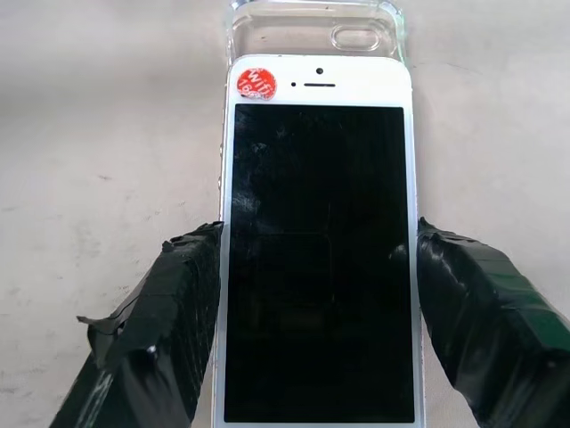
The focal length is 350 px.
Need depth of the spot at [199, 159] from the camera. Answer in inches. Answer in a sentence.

The scene depth at the spot at [199, 159] is 4.5 in.

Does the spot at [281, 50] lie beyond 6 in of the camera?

nope

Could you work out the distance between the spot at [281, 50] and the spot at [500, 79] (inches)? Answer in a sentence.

In the real scene, the spot at [281, 50] and the spot at [500, 79] are separated by 3.0 in, point to point.

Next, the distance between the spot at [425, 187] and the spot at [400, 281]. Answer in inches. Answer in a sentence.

The spot at [400, 281] lies at a distance from the spot at [425, 187] of about 1.4 in.

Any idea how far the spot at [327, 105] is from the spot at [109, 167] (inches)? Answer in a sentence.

A straight line from the spot at [327, 105] to the spot at [109, 167] would be 2.8 in long.

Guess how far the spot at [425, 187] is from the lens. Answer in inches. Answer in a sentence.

In this image, the depth of the spot at [425, 187] is roughly 4.5 in.

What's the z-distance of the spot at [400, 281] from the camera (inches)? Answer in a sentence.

In camera coordinates, the spot at [400, 281] has a depth of 3.8 in.

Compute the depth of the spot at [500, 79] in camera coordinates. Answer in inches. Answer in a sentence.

The range from the camera to the spot at [500, 79] is 4.8 in.

